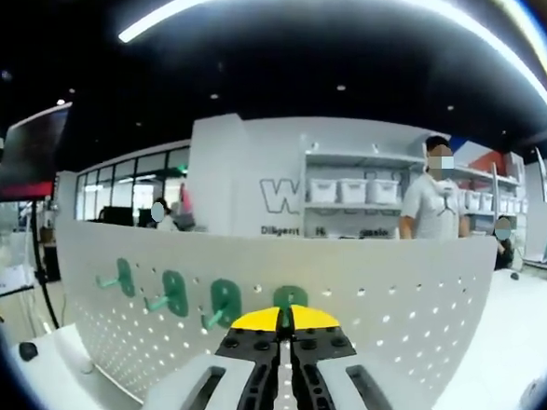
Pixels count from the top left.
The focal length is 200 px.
* **range to the spot at x=229, y=319:** 0.14 meters.
* **the spot at x=240, y=136 depth estimate:** 2.84 meters.
* **camera depth of the spot at x=211, y=118:** 2.84 meters.
